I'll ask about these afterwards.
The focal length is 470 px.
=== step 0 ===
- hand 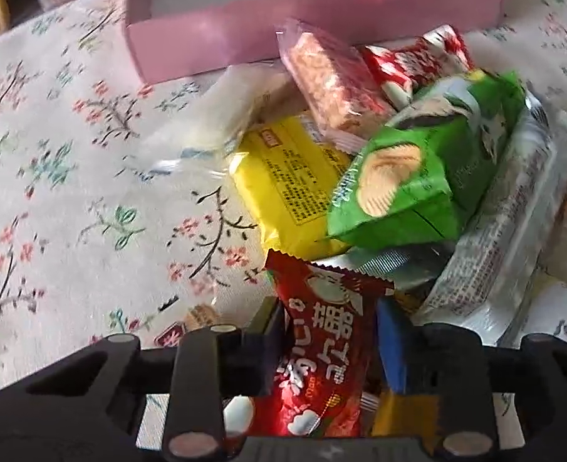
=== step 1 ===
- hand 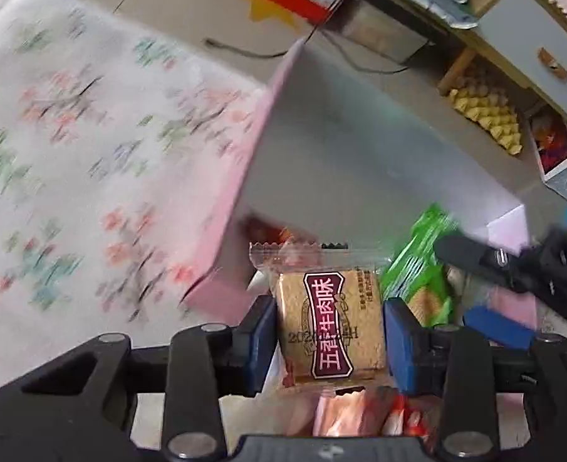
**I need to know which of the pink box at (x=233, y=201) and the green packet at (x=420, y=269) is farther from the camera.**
Comparing how far the pink box at (x=233, y=201) and the green packet at (x=420, y=269) are from the camera, the farther is the green packet.

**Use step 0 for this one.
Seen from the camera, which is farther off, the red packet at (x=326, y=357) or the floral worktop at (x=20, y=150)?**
Seen from the camera, of the red packet at (x=326, y=357) and the floral worktop at (x=20, y=150) the further one is the floral worktop.

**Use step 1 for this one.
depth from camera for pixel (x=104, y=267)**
Pixel (x=104, y=267) lies at roughly 221 millimetres from the camera.

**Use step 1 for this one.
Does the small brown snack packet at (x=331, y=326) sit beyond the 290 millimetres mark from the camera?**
no

